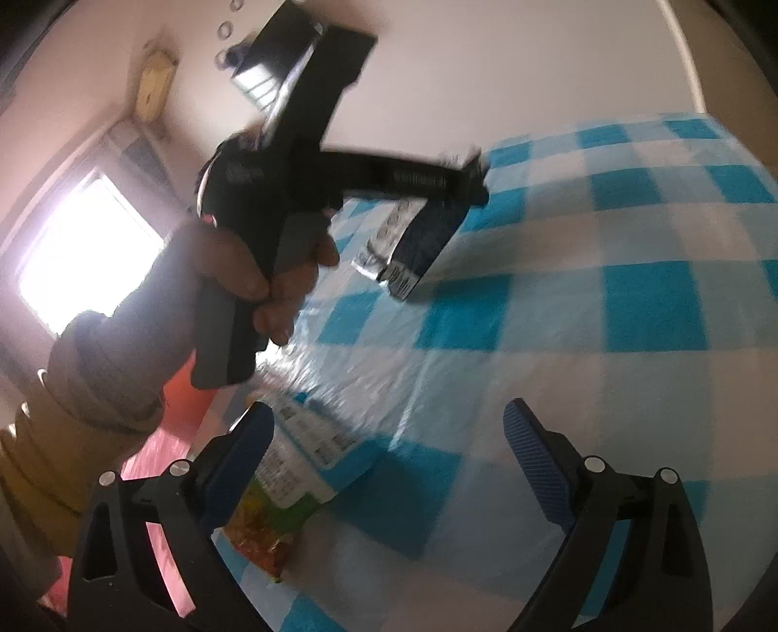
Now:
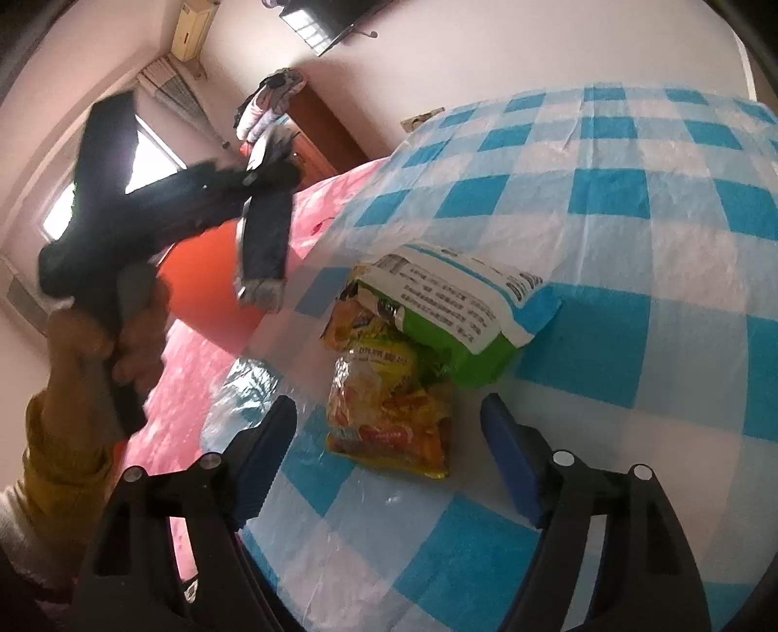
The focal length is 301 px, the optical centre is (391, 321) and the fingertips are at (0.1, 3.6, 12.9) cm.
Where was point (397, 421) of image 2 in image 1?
[252, 541]
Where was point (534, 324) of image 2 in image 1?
[342, 481]
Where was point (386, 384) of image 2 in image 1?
[250, 512]
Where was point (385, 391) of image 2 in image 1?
[250, 516]
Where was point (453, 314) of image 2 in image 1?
[272, 477]
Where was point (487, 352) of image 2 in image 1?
[294, 507]
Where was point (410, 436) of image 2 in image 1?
[256, 551]
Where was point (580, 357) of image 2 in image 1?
[384, 508]
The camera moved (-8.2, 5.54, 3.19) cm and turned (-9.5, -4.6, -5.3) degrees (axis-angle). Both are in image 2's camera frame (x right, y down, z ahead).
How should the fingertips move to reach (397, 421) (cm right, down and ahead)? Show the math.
Same point in image 1: (252, 541)
Lens distortion: too large to triangulate
Estimated depth ≈ 11.7 cm
Right of the camera = (x − centre x) × depth ÷ focal length = (397 − 391) × 11.7 ÷ 301 = 0.2 cm
Down from the camera = (y − centre y) × depth ÷ focal length = (421 − 321) × 11.7 ÷ 301 = 3.9 cm
Offset = (right, down, depth) − fingertips = (0.2, 3.9, 11.7) − (0.1, 3.6, 12.9) = (0.1, 0.3, -1.2) cm
If I closed now, would that point be between the fingertips? yes
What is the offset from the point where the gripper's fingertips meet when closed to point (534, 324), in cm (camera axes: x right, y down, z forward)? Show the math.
Same point in image 1: (342, 481)
Lens distortion: too large to triangulate
Estimated depth ≈ 11.9 cm
Right of the camera ≈ 6.1 cm
Down from the camera ≈ 0.1 cm
Offset = (right, down, depth) − fingertips = (6.1, 0.1, 11.9) − (0.1, 3.6, 12.9) = (6.0, -3.5, -1.0) cm
If I closed now, would that point be between the fingertips? no
